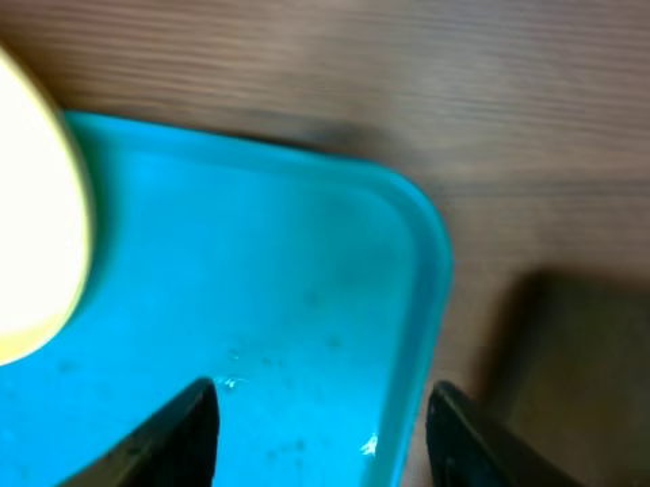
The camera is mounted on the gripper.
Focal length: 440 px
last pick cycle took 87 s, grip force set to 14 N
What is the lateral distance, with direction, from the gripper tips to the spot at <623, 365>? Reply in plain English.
Should be 150 mm to the right.
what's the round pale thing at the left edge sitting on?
It appears to be sitting on the blue tray.
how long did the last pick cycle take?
The last pick cycle took 87 s.
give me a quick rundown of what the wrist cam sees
A blue tray with a rounded corner lies on a brown, wood-grained surface, with a round pale item with a yellow rim partly in view at the left. A dark, blurry object is at the lower right. Two black gripper fingers reach in from the bottom edge.
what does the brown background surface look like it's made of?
Wood, or a wood-look finish
